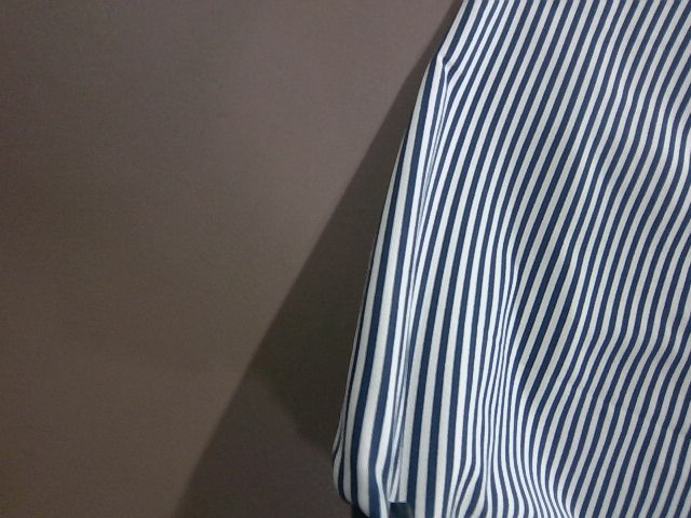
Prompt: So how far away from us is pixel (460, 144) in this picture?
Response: approx. 23.6 cm

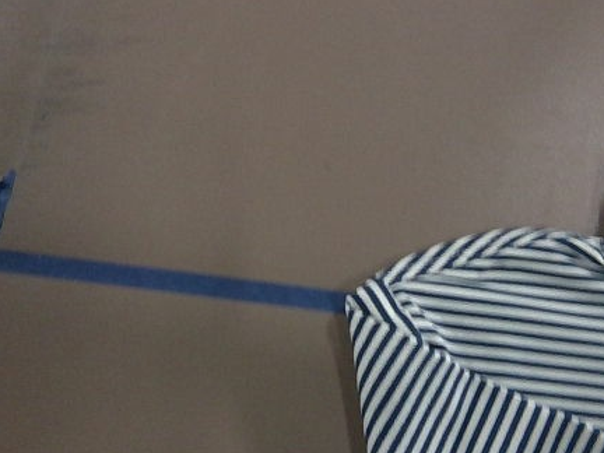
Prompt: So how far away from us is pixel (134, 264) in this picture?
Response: approx. 29.9 cm

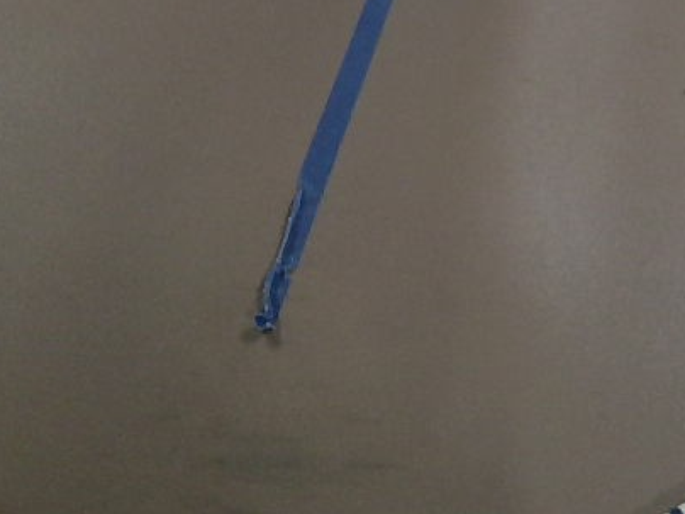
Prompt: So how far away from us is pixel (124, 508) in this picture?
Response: approx. 21.4 cm

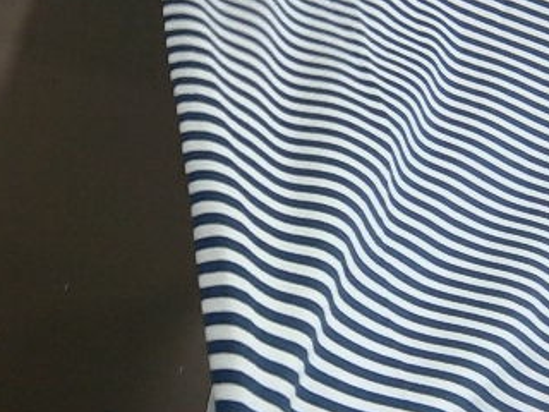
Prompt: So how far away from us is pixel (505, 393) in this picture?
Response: approx. 28.4 cm

